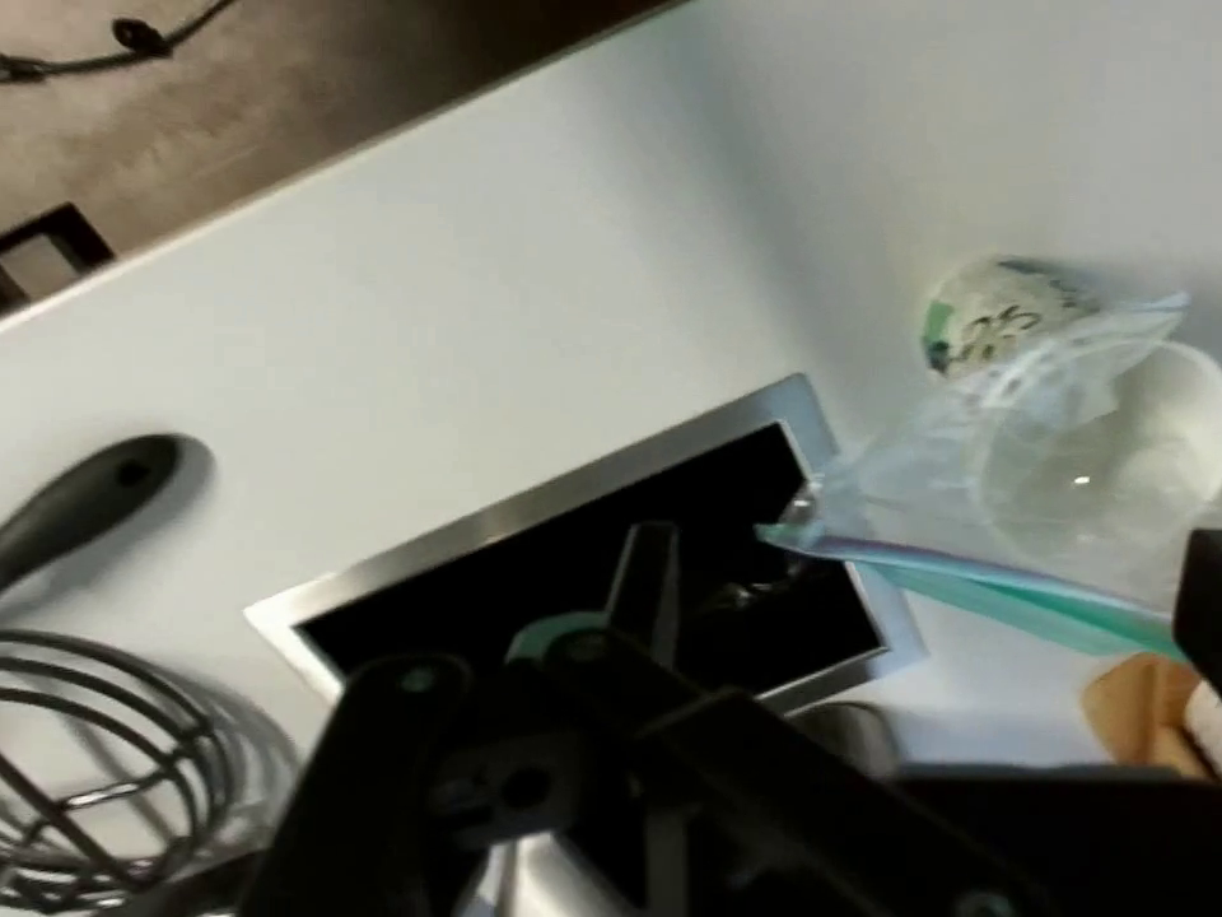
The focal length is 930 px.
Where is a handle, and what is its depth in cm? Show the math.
Position in the image: (96, 494)
Endpoints: (31, 499), (64, 553)
Apparent size = √((64 - 31)² + (553 - 499)²) = 63 px
Real size ≈ 2.5 cm
Distance from the camera = focal length × real size / apparent size = 930 × 2.5 / 63 = 36.9 cm
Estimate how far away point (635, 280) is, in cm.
38.2
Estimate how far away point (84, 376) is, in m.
0.378
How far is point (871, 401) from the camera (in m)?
0.422
